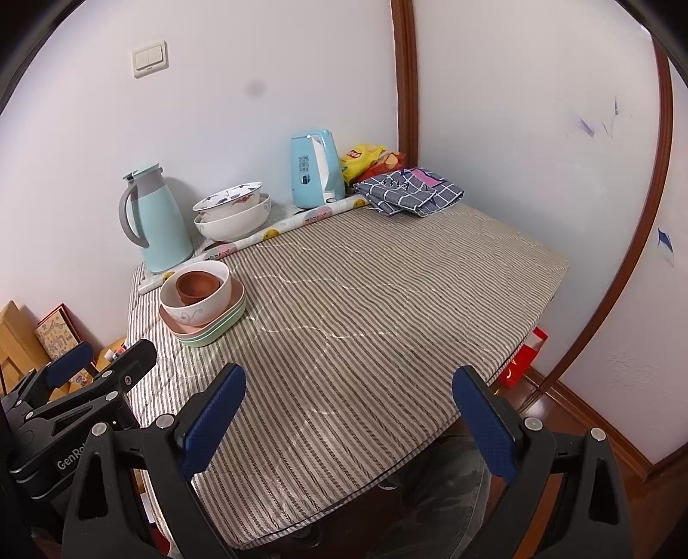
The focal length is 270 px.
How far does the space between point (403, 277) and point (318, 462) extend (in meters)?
0.328

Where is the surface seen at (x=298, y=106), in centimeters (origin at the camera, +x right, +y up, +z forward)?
(-14.6, 53.2, 60.8)

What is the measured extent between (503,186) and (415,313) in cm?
58.7

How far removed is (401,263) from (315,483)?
392 mm

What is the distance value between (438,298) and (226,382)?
374mm

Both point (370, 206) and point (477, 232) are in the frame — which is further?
point (370, 206)

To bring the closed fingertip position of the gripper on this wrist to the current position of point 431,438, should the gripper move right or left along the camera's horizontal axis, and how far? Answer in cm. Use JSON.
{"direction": "right", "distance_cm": 9.3}

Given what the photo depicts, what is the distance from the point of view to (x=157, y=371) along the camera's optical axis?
315 millimetres

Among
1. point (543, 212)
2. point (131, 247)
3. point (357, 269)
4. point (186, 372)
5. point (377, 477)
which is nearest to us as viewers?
point (377, 477)

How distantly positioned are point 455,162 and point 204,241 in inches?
32.35

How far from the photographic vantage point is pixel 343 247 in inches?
21.08

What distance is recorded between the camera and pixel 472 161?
2.350 feet

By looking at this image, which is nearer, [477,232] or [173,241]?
[173,241]

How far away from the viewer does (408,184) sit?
0.689 metres

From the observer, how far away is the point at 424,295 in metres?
0.415

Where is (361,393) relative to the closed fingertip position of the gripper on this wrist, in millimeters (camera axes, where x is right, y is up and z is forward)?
(14, -83, 168)

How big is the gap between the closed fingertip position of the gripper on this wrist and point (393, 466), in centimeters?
18.7

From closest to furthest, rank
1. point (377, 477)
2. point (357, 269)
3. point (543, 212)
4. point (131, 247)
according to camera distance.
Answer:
point (377, 477) → point (357, 269) → point (131, 247) → point (543, 212)

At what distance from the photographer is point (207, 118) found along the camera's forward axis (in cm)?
48.6

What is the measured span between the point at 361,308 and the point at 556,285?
1.357 ft

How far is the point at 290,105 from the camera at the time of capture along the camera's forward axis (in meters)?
0.593

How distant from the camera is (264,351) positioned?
0.348 meters

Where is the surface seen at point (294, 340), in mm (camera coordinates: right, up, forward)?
(-76, -66, 359)

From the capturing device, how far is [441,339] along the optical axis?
0.352 metres

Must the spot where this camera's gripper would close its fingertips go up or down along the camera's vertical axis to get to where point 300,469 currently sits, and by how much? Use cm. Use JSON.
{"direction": "down", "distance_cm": 14.9}

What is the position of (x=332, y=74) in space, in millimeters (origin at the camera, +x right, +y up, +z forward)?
(-52, 661, 596)

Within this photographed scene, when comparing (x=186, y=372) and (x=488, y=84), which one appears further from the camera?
(x=488, y=84)
